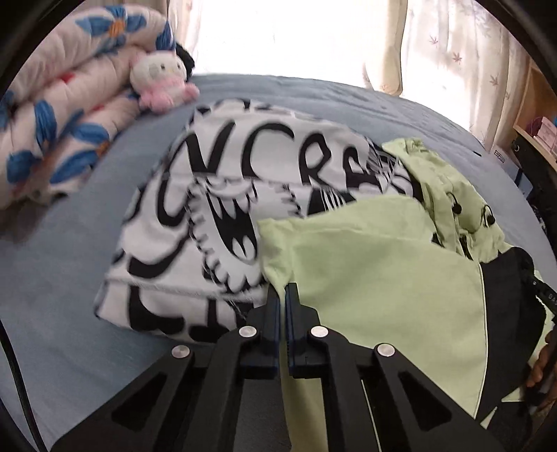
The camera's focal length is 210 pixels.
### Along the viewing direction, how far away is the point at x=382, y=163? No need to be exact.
24 centimeters

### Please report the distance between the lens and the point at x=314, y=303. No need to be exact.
13 centimeters

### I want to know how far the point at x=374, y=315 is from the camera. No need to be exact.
12 centimeters

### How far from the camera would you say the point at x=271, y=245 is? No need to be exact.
14 centimeters

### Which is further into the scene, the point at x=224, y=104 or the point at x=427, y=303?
the point at x=224, y=104

